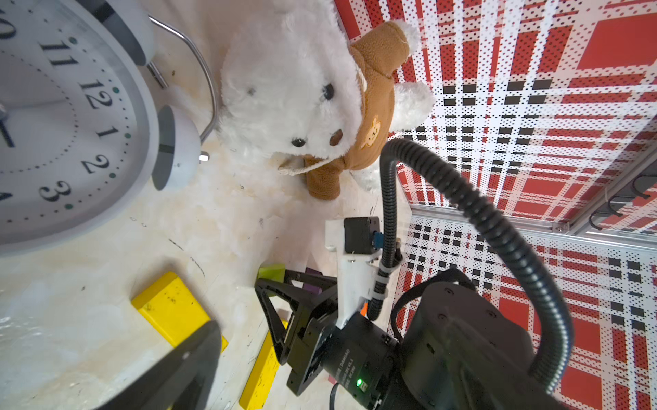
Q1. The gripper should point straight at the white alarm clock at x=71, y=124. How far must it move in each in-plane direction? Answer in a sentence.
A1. To aim the arm at the white alarm clock at x=71, y=124, jog it 12 centimetres to the left and 7 centimetres up.

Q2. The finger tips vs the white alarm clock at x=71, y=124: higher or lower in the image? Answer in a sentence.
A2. The finger tips are lower in the image.

